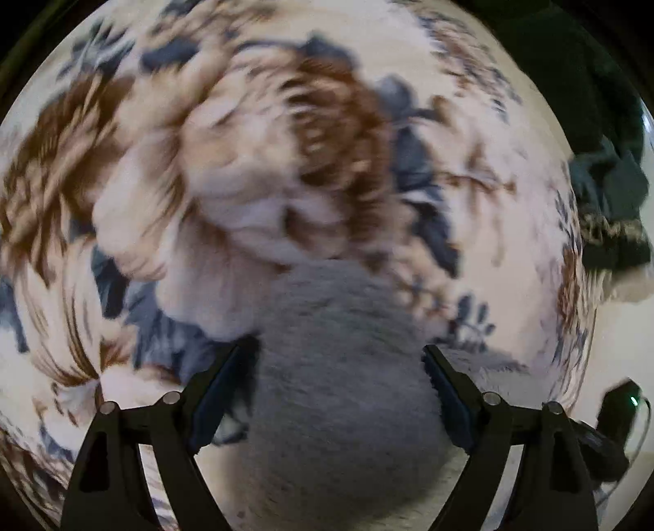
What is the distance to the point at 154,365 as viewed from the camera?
9.1cm

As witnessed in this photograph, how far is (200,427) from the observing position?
65mm

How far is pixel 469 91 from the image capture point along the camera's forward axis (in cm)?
16.0

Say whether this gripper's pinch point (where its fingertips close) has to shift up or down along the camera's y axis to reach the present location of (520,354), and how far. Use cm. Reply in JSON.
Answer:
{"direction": "down", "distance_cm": 3.7}

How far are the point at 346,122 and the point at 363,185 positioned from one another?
41 millimetres

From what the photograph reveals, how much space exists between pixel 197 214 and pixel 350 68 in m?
0.14

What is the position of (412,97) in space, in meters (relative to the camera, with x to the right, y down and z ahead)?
(0.059, -0.129, 0.139)

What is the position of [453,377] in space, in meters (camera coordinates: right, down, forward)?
(0.051, 0.041, 0.088)

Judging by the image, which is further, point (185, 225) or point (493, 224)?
point (493, 224)

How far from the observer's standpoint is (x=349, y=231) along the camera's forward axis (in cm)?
12.3

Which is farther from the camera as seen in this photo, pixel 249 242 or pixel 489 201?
pixel 489 201

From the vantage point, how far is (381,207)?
0.422 feet

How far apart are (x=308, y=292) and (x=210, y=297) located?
1.76 inches

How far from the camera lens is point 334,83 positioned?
0.12m

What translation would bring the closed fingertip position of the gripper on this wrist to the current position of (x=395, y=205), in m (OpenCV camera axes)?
(0.036, -0.075, 0.001)

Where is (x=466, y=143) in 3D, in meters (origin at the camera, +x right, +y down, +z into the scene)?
(0.105, -0.103, 0.153)

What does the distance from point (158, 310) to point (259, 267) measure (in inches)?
2.05

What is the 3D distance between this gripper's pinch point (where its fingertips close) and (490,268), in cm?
12.8

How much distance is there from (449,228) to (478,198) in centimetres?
4.4

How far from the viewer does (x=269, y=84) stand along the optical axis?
109 mm

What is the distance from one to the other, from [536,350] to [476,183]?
0.617 feet

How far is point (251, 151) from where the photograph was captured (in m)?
0.11

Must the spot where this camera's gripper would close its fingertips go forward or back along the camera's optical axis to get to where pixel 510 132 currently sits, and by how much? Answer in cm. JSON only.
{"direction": "forward", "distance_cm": 4.8}

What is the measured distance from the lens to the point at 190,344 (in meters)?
0.10
